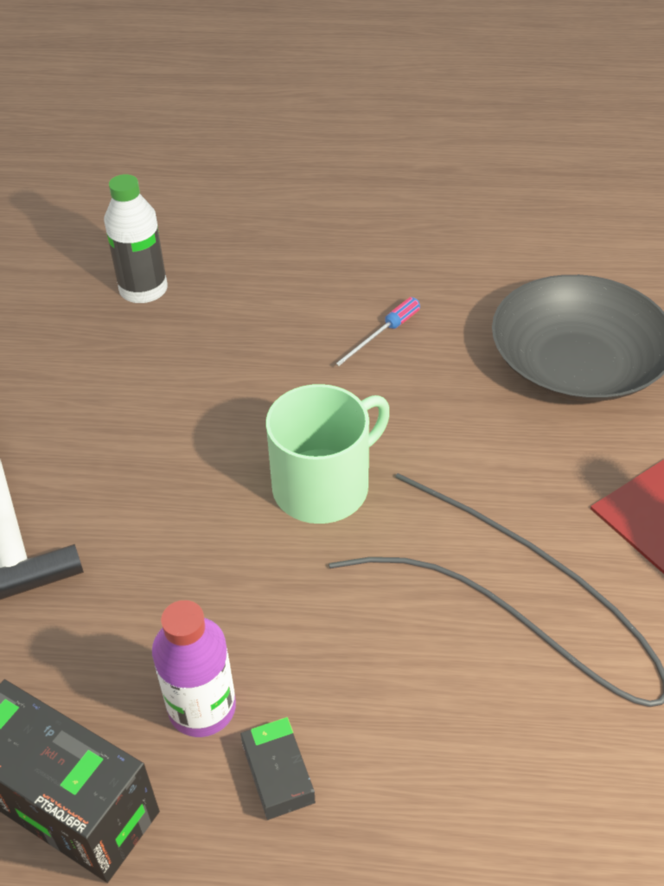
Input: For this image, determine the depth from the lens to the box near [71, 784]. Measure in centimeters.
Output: Around 73.2cm.
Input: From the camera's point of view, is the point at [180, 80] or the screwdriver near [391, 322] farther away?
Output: The point at [180, 80].
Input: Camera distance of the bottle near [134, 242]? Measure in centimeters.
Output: Around 113.3cm.
